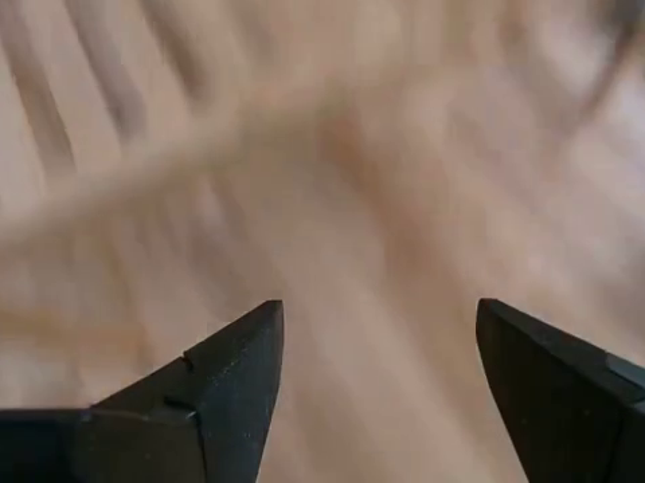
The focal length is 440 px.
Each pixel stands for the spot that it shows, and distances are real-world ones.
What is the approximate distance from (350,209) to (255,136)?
0.335ft

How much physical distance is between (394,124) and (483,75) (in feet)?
0.299

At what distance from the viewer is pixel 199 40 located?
0.404m

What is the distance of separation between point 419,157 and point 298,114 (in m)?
0.106

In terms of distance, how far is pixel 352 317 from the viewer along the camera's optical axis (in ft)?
0.968

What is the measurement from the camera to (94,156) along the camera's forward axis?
1.187 feet

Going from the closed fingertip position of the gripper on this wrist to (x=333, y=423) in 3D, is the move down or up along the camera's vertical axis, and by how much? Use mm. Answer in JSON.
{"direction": "down", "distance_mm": 94}

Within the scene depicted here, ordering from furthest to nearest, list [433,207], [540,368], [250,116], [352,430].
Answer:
[250,116] → [433,207] → [352,430] → [540,368]

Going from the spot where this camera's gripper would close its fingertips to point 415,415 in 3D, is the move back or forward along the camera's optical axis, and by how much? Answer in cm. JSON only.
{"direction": "forward", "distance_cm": 15.9}

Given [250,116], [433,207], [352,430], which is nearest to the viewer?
[352,430]

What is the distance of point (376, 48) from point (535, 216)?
200 mm

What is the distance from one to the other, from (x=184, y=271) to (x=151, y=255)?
30 millimetres

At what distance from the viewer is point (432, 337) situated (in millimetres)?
287

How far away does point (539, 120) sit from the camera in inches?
13.53

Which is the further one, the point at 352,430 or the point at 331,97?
the point at 331,97

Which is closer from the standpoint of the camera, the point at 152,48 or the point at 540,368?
the point at 540,368

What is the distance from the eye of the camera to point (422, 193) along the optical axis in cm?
32.7

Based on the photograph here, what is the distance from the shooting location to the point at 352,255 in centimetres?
31.2

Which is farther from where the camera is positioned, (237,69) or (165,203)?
(237,69)

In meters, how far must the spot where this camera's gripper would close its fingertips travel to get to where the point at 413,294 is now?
0.197

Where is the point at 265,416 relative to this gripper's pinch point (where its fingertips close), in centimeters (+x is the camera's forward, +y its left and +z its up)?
(-1.9, 2.7, -1.7)

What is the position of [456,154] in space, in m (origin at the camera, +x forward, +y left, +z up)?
(0.338, -0.105, 0.068)

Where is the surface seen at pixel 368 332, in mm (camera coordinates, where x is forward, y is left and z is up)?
(290, -31, -60)

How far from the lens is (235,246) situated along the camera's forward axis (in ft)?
1.056

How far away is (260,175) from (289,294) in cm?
10.0

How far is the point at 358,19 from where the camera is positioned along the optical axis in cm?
40.0

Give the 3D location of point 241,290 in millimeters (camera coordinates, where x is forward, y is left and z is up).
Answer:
(308, 56, -34)
